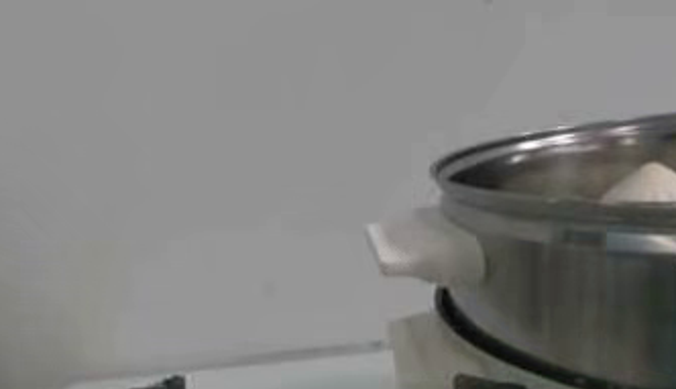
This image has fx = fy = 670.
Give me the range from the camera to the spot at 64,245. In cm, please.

65.9 cm.

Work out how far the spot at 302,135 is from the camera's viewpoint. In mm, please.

646 mm.

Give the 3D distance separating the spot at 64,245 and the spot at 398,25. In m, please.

0.392 m.

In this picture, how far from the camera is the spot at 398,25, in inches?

24.7 in.

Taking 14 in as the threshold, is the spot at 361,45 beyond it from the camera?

Yes.

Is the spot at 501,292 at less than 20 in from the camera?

Yes.

